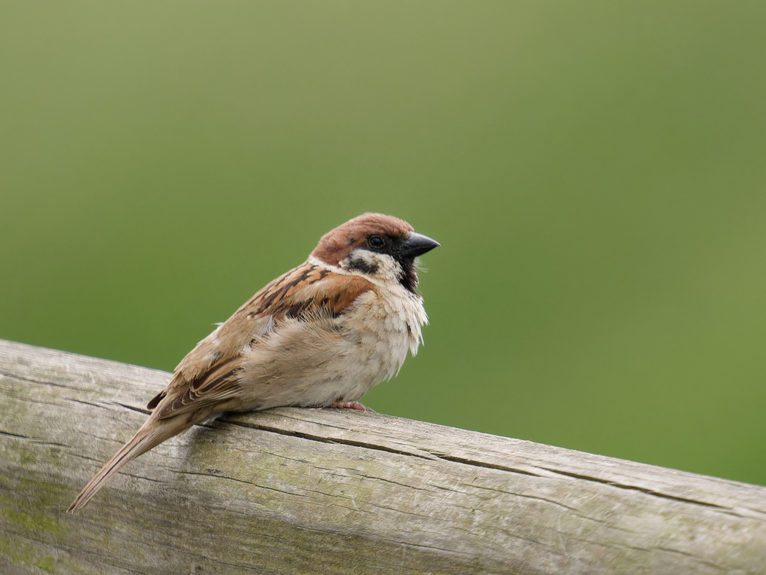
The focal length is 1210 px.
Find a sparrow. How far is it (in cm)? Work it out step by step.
Location: (300, 339)
Endpoints: (66, 511), (437, 244)
Apparent span = √((437 - 66)² + (511 - 244)²) = 457 px
True span ≈ 13.2 cm
Depth = focal length × true span / apparent span = 1210 × 13.2 / 457 = 34.9 cm
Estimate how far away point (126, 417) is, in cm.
31.3
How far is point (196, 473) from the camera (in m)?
0.289
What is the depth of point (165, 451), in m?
0.299
